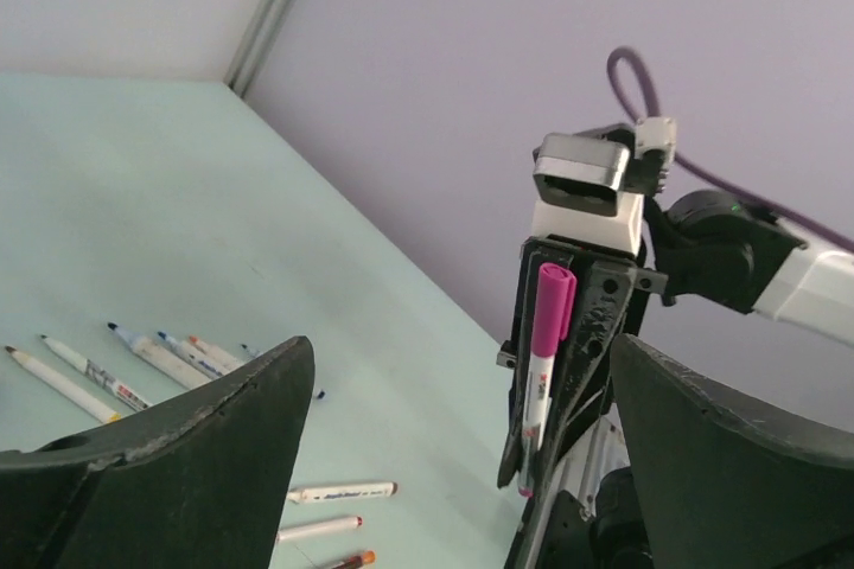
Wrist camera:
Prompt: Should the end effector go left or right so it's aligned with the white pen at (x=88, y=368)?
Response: left

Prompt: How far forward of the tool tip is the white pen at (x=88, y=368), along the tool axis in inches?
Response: 4.1

